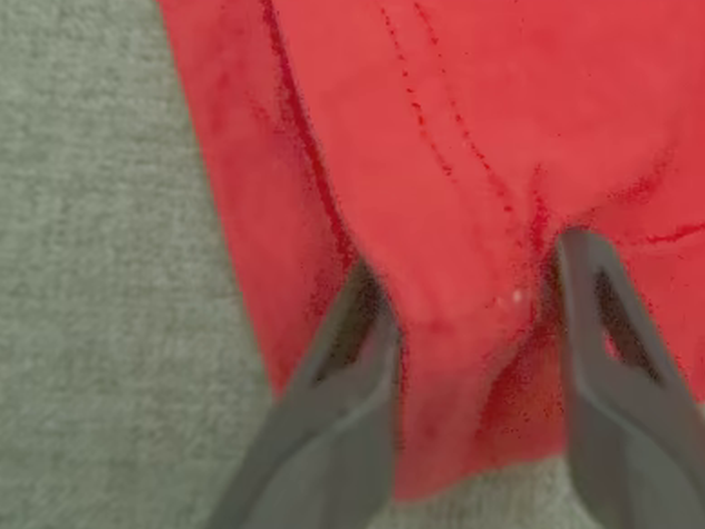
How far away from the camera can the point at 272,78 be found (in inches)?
4.17

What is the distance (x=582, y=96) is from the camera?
0.108 m

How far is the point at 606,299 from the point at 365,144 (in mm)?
35

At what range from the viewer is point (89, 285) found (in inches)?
4.10

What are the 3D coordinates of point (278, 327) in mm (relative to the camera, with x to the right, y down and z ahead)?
(-9, 7, 104)

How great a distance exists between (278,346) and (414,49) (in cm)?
3.9

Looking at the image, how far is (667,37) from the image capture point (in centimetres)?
11.1

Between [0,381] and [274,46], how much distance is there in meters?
0.048

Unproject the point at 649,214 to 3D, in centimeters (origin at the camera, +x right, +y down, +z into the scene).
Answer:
(3.8, -0.6, 10.9)

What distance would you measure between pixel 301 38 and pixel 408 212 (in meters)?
0.025

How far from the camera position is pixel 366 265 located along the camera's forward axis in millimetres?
96

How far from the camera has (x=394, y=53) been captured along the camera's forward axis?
10.7 centimetres

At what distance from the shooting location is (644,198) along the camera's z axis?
109mm

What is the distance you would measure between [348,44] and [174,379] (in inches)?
1.74

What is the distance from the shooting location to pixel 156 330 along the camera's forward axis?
4.11 inches

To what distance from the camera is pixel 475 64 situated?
0.355 feet

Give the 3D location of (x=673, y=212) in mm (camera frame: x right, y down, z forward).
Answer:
(41, -7, 109)

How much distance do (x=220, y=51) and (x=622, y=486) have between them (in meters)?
0.068
